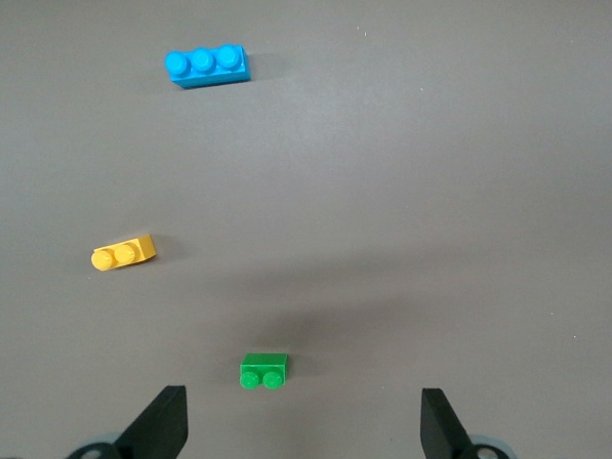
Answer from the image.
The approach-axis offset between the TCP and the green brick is 14.9 inches.
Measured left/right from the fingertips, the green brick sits 3.3 inches left.
